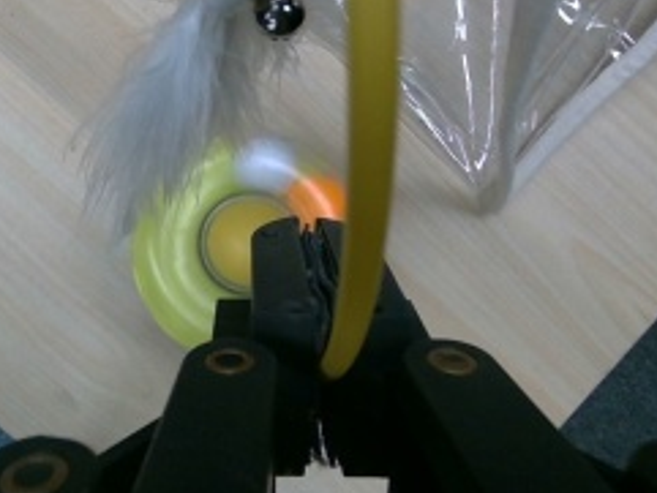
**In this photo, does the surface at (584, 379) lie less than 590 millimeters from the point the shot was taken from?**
yes

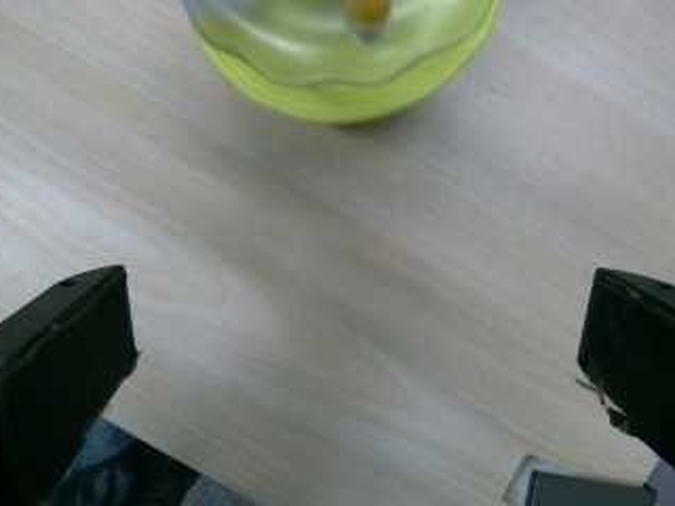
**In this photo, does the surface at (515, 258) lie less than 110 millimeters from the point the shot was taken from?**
no

